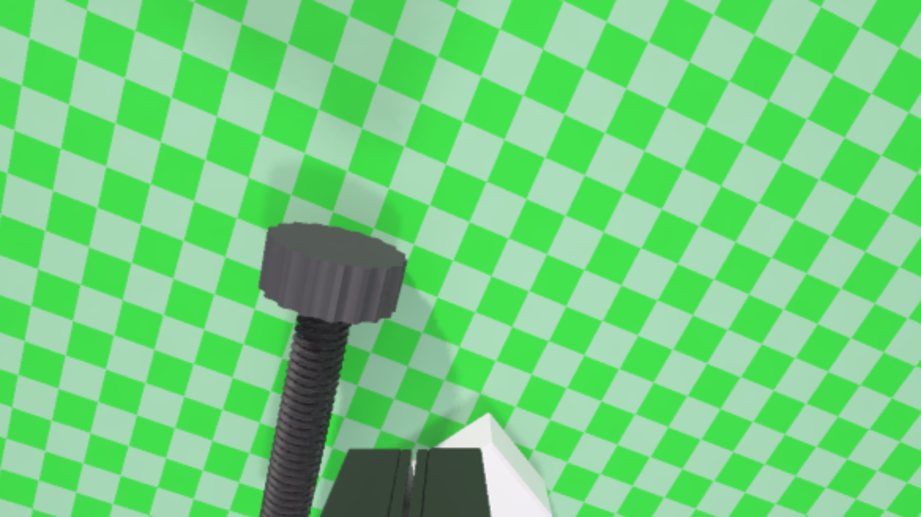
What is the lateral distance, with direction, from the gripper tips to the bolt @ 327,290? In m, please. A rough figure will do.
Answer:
Estimate: 0.03 meters left.
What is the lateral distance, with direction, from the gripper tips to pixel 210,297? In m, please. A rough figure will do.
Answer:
Estimate: 0.09 meters left.
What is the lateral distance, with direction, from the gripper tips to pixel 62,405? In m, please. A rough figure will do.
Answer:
Estimate: 0.16 meters left.
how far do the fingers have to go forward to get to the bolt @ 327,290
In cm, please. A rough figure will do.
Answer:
8 centimeters or so.
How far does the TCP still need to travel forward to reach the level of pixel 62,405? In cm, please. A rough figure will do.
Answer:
Around 12 centimeters to go.
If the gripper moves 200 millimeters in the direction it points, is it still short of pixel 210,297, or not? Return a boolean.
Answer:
false
